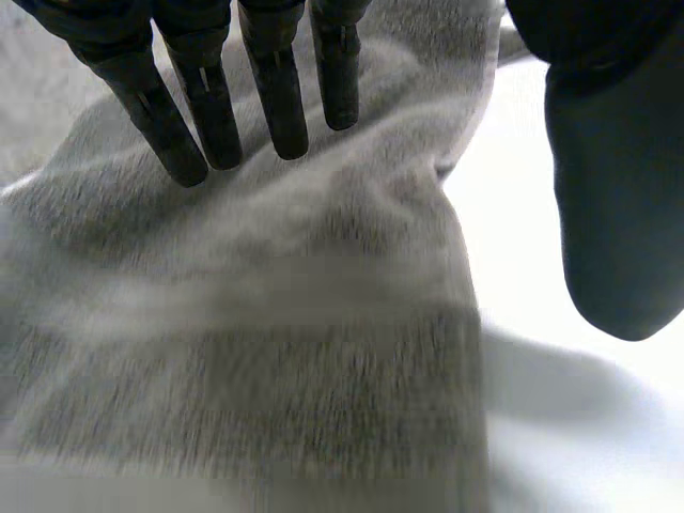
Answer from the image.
The photo places the spot at pixel x=39, y=57 at a depth of 0.57 m.
The camera depth at the spot at pixel x=45, y=110 is 0.59 m.
Taking depth into account, the spot at pixel x=45, y=110 and the spot at pixel x=39, y=57 are 0.07 m apart.
